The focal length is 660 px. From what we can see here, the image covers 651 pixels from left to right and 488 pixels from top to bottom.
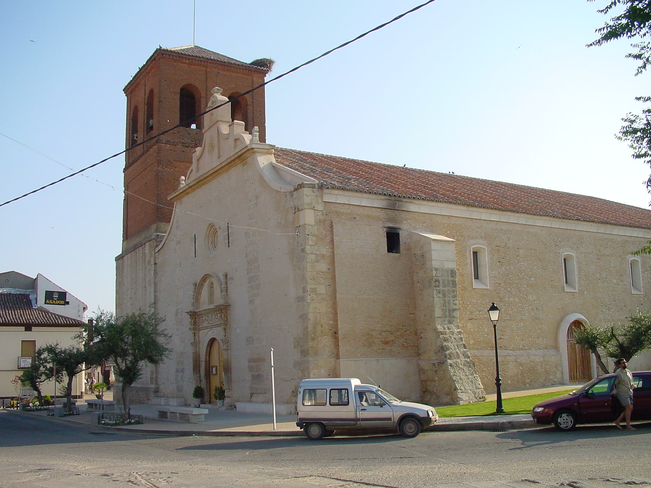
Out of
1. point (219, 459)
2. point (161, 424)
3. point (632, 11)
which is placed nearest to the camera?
point (219, 459)

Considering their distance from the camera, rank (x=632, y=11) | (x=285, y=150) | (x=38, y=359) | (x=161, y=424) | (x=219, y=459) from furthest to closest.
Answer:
(x=38, y=359) > (x=285, y=150) > (x=161, y=424) > (x=632, y=11) > (x=219, y=459)

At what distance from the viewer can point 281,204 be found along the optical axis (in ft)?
75.0

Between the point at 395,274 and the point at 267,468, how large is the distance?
42.6 ft

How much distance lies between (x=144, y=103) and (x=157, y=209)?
6568 mm

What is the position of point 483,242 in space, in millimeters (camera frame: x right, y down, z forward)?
(6376, -64, 26422)

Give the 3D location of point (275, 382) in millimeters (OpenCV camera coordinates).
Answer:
(-1731, 4757, 22562)

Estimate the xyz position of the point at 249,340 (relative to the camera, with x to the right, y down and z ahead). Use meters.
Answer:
(-2.80, 3.54, 24.11)

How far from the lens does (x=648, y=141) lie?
17234mm

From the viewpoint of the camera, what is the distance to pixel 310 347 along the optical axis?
20.9 metres

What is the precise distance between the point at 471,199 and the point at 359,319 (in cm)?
818

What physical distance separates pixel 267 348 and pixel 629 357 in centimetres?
1284

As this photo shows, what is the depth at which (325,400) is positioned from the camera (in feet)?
52.0

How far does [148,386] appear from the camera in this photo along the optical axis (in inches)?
1265

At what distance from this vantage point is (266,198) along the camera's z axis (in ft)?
77.8

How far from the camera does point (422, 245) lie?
23625 mm

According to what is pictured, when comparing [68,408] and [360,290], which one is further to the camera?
[68,408]

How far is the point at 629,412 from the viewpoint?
14.3 m

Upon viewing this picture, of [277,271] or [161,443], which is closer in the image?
[161,443]

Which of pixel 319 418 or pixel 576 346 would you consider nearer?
pixel 319 418

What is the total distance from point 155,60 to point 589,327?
82.5 ft

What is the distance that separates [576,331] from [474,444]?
1606 cm

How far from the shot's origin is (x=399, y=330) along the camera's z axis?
23047mm
